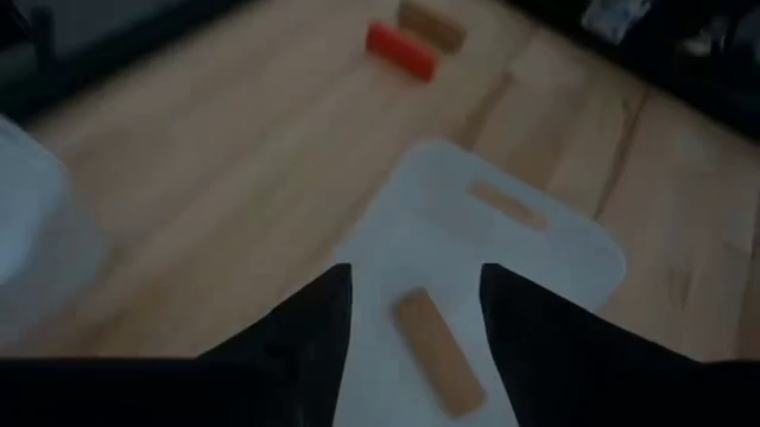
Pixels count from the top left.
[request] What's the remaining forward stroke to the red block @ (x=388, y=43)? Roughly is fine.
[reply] ~31 centimetres
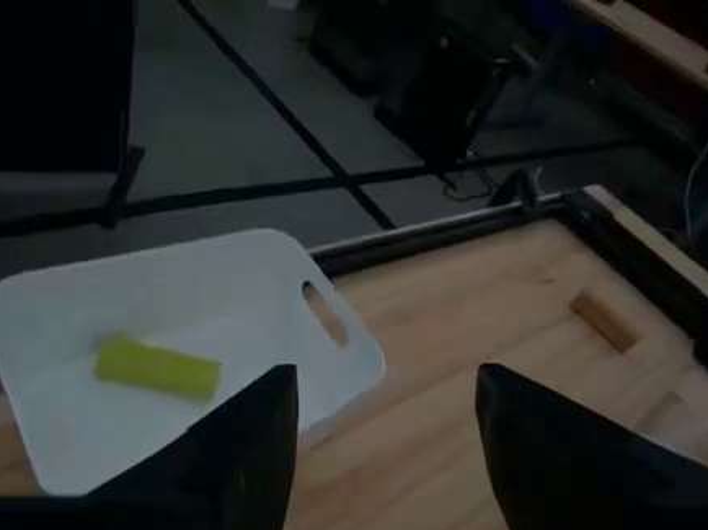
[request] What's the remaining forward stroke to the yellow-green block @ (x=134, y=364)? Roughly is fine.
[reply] ~22 centimetres
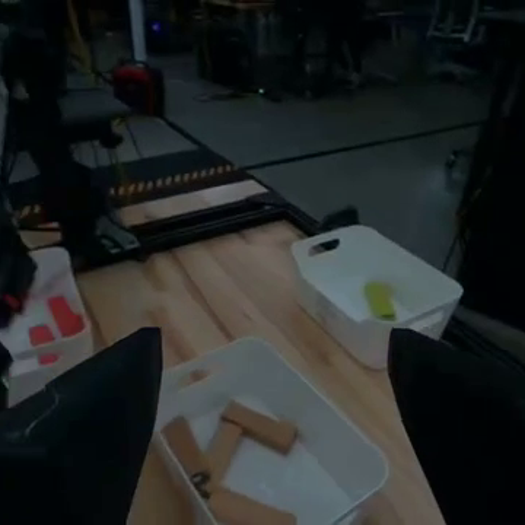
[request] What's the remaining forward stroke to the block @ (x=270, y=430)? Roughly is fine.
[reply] ~28 centimetres
